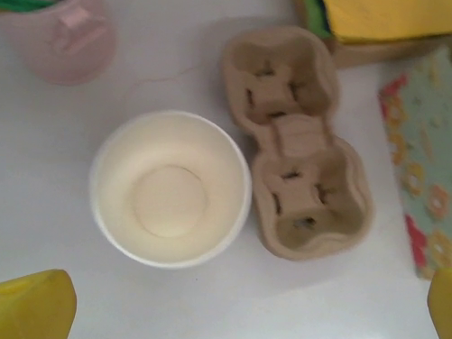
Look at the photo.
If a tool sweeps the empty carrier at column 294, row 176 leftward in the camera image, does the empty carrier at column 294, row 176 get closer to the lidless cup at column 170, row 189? Yes.
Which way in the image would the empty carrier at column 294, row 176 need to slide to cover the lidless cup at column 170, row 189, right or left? Left.
